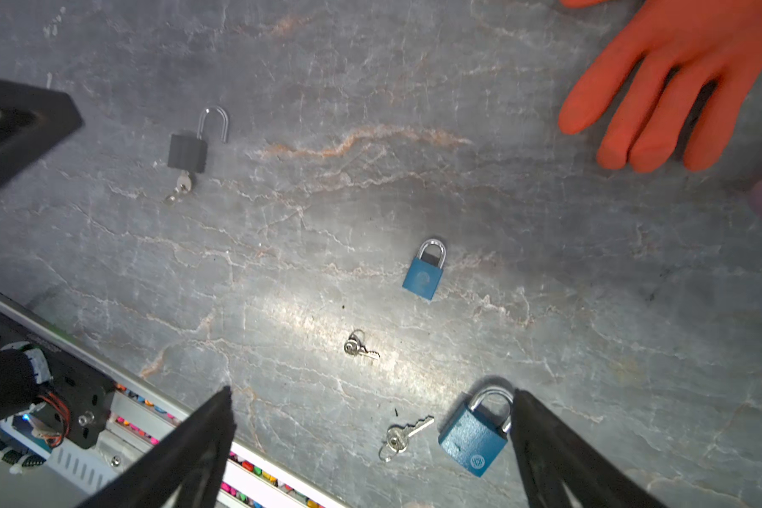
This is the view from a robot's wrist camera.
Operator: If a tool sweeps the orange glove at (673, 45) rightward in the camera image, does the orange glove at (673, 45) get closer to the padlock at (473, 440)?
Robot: No
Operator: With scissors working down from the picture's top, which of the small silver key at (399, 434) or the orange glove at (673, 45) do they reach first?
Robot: The orange glove
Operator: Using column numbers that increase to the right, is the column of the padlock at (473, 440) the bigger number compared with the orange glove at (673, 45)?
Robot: No
